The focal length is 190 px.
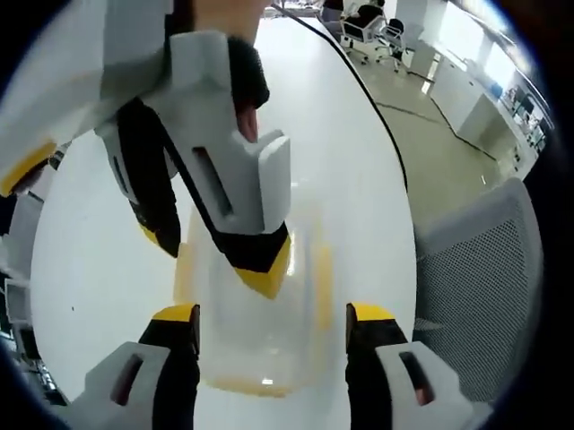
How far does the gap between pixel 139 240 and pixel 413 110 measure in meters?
2.382

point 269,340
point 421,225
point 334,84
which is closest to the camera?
point 269,340

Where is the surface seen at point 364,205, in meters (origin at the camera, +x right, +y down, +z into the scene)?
(0.106, -0.015, 0.228)

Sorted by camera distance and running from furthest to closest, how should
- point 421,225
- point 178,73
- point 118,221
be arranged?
point 118,221 → point 421,225 → point 178,73

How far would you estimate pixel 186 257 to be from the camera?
212 millimetres

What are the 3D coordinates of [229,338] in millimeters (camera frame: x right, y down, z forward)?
(-59, 136, 176)

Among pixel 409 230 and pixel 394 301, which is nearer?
pixel 394 301

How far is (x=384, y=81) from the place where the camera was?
5.479ft

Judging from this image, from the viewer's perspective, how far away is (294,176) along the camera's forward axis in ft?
0.809

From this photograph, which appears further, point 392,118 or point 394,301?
point 392,118

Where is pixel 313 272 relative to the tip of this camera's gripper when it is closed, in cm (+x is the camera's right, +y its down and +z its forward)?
(3.7, 1.1, 7.7)

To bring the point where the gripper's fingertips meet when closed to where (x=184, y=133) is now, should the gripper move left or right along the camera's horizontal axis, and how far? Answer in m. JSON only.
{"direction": "left", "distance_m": 0.024}

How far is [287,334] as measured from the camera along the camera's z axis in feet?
0.579

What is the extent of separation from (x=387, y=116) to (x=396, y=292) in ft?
5.850

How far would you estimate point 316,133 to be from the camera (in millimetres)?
276

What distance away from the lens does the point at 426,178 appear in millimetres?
1147

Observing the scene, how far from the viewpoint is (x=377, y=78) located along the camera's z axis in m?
1.688

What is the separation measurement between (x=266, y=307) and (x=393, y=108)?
2.060 metres

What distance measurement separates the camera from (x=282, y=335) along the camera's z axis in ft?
0.578

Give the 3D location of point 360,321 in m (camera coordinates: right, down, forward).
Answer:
(0.038, 0.051, 0.077)

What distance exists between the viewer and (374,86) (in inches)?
62.71

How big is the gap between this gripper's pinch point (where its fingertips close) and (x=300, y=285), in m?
0.079

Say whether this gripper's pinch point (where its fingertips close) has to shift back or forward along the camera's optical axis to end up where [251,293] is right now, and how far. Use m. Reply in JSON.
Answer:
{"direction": "forward", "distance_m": 0.071}

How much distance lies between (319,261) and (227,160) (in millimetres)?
180

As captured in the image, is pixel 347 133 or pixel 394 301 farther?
pixel 347 133

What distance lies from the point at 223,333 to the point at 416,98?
9.031 feet

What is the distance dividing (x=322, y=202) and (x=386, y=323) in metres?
0.176
